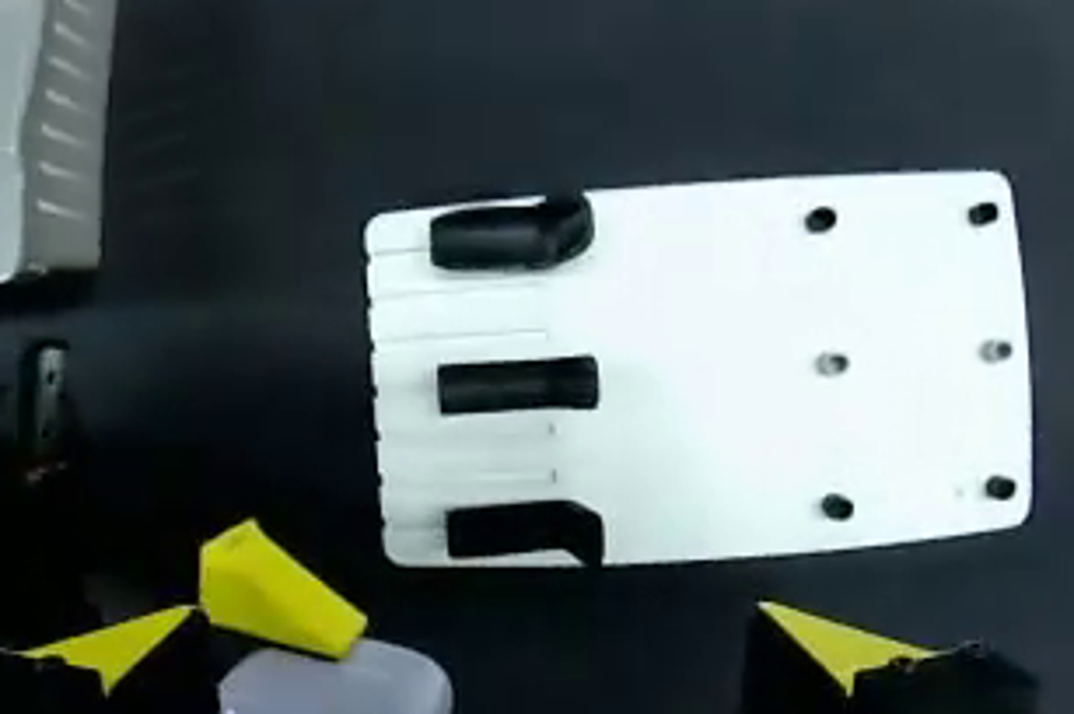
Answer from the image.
Input: With fingers that open to 30 centimetres, is the white board at (792, 358) narrow enough for the gripper to close around it?
Output: yes
Input: The camera is staying still. Which way should the white board at (792, 358) move so it's centred from side to side in the photo?
Output: left
